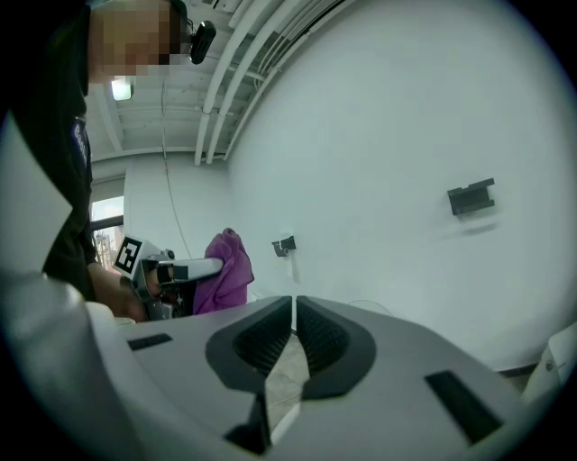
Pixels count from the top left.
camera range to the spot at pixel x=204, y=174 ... 1781 mm.
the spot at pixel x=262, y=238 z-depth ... 1402 mm.
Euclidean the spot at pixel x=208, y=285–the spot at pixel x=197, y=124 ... 2295 mm.
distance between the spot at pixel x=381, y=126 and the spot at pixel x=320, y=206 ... 542 mm.
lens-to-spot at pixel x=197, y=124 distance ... 1387 mm.
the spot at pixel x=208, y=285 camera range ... 175 mm.
